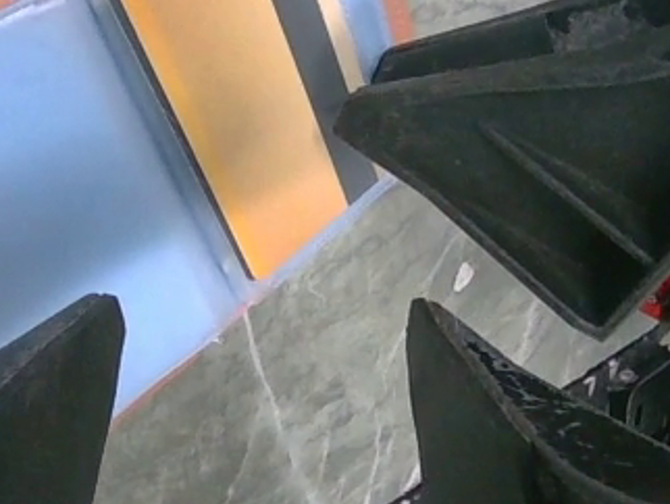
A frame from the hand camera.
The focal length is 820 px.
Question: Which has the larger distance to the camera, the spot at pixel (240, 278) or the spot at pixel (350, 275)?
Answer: The spot at pixel (350, 275).

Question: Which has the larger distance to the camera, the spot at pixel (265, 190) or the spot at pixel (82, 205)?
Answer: The spot at pixel (265, 190).

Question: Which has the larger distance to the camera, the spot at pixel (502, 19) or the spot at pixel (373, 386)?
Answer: The spot at pixel (373, 386).

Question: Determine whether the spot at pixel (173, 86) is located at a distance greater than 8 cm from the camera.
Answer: Yes.

